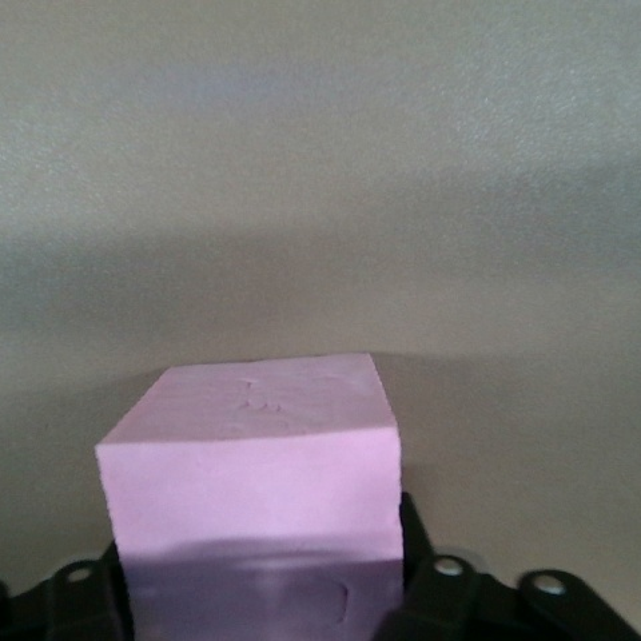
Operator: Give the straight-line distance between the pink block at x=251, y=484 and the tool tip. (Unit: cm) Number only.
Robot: 6.2
